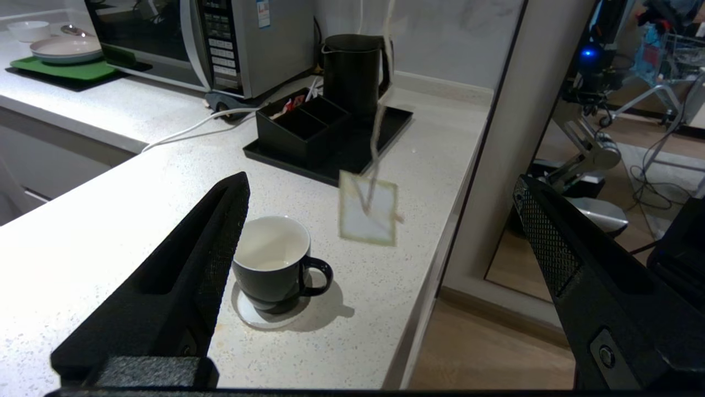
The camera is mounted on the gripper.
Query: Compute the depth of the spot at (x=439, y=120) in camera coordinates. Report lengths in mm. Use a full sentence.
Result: The depth of the spot at (x=439, y=120) is 902 mm.
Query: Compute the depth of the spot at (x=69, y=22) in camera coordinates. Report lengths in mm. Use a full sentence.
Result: The depth of the spot at (x=69, y=22) is 1469 mm.
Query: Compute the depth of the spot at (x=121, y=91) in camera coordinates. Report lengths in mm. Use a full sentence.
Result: The depth of the spot at (x=121, y=91) is 945 mm.
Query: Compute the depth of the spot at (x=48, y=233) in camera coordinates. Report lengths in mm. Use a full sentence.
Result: The depth of the spot at (x=48, y=233) is 523 mm.
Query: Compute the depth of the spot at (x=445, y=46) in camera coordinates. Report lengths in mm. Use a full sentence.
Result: The depth of the spot at (x=445, y=46) is 959 mm.
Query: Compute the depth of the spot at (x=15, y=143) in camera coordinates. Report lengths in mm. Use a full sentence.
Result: The depth of the spot at (x=15, y=143) is 1085 mm.
